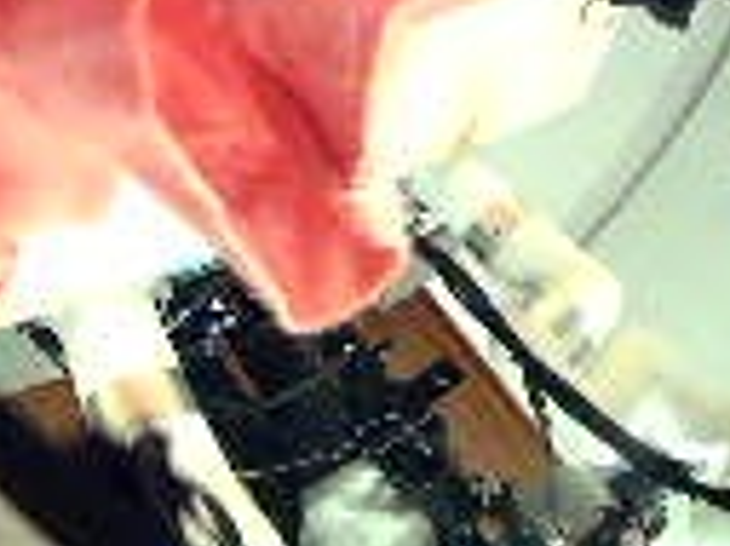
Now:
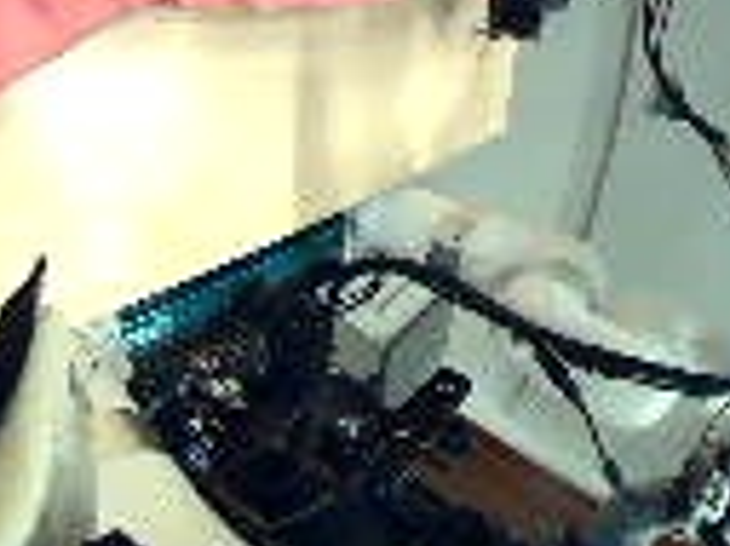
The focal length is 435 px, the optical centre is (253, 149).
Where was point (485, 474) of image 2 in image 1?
[458, 383]
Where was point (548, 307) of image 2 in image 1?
[548, 341]
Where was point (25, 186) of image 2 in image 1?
[89, 190]
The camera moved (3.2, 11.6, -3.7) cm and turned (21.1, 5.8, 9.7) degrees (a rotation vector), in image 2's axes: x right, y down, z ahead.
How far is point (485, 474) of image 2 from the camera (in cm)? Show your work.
Match in image 1: (458, 383)
Lens distortion: too large to triangulate
Estimated depth ≈ 121.5 cm
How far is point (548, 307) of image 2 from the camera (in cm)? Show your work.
Match in image 1: (548, 341)
Lens distortion: too large to triangulate
Estimated depth ≈ 33.8 cm
